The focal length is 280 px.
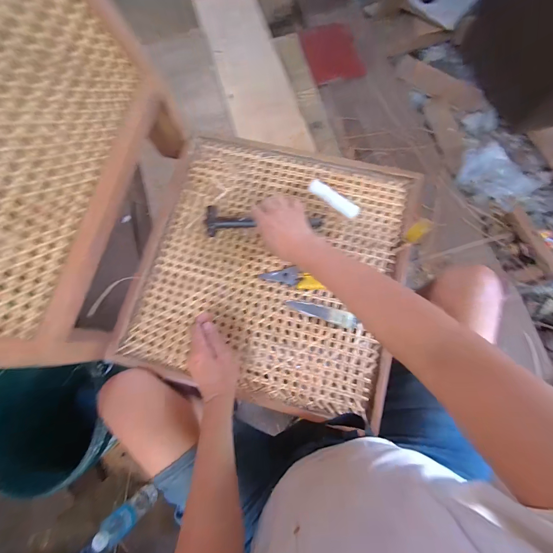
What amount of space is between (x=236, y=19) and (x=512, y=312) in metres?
1.92

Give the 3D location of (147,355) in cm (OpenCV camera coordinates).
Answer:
(-22.9, 13.9, 49.8)

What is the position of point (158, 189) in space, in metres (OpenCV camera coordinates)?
(-0.472, -0.350, 1.125)

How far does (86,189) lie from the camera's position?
38.9 cm

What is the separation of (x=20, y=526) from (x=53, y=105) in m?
1.20

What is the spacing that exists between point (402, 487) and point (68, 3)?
652 mm

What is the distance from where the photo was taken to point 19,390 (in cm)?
74.4

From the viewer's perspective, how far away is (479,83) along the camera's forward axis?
1.41 m

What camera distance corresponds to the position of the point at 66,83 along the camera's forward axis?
342 mm

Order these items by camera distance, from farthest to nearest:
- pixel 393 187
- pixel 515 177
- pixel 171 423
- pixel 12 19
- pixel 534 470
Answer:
pixel 515 177
pixel 393 187
pixel 171 423
pixel 12 19
pixel 534 470

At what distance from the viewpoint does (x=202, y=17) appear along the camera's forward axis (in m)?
1.52

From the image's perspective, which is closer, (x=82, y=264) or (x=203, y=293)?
(x=82, y=264)

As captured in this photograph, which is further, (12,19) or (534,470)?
(12,19)

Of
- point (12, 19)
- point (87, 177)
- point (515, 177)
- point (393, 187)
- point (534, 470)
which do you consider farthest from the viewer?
point (515, 177)

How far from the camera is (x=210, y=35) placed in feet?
4.89

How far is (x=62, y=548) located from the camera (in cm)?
89.0

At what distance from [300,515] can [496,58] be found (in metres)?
1.91

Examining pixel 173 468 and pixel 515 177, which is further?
pixel 515 177

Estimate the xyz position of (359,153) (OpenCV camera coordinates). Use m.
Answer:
(0.329, -0.486, 1.106)

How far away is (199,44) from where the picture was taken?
1.36 meters

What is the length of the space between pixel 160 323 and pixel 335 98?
1.18 metres

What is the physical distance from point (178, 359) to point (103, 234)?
0.787 feet

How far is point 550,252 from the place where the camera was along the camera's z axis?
41.48 inches
